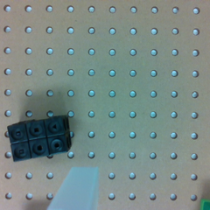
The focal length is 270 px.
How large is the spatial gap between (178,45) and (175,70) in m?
0.031

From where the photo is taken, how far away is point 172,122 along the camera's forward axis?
0.328 metres

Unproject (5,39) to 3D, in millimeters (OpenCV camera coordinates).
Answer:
(-119, -78, 328)

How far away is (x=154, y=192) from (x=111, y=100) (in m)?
0.125

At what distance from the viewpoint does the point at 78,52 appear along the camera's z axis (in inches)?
12.89

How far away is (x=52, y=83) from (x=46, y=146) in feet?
0.265

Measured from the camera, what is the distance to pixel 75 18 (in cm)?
32.6

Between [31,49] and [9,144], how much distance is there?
0.119 m

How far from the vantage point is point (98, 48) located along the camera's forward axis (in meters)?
0.327

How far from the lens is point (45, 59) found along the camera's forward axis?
328mm

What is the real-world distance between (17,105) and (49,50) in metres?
0.078

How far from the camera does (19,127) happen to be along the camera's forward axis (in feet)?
0.955

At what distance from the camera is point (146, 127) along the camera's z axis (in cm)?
32.9

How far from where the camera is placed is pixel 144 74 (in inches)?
12.86

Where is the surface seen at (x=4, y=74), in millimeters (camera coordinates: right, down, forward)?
(-121, -36, 330)

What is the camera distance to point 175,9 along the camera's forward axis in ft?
1.061

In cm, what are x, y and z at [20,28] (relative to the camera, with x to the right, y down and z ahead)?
(-10.1, -9.2, 32.7)
